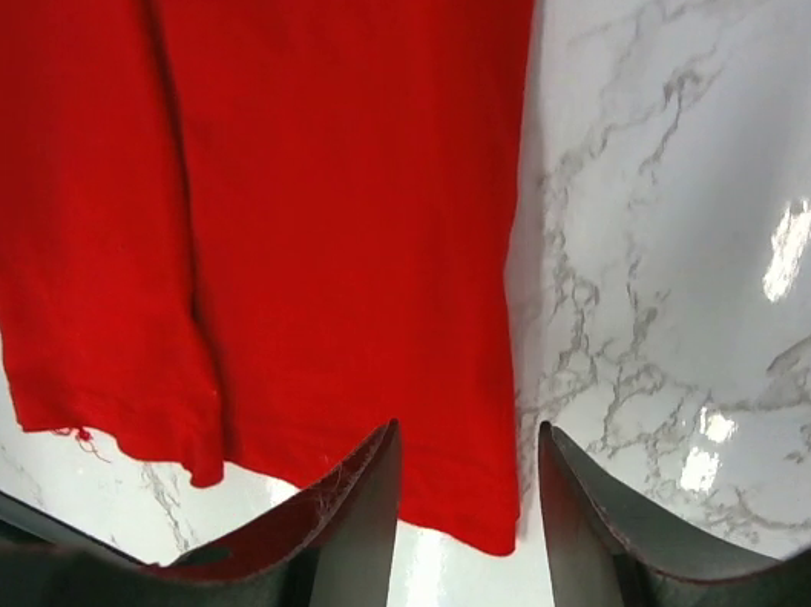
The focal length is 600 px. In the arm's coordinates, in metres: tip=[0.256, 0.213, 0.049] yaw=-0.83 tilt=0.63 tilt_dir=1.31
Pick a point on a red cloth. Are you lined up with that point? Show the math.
Red cloth: at (252, 186)
Spot straight below the gripper: (511, 386)
Gap right in the picture ≈ -0.085 m
Gap up in the picture ≈ 0.057 m
Picture right, in the arm's axes = (cos(yaw), sin(yaw)) = (cos(-0.83), sin(-0.83)) = (0.675, -0.738)
Picture up, in the arm's axes = (-sin(yaw), cos(yaw)) = (0.738, 0.675)
Move = gap right × picture right + gap up × picture up = -0.085 × (0.675, -0.738) + 0.057 × (0.738, 0.675) = (-0.015, 0.101) m
Goal = tip + move = (0.256, 0.213) + (-0.015, 0.101) = (0.241, 0.314) m
Distance to move = √((-0.015)² + 0.101²) = 0.102 m
Lined up (within 0.02 m)? 0.102 ≥ 0.02, so no
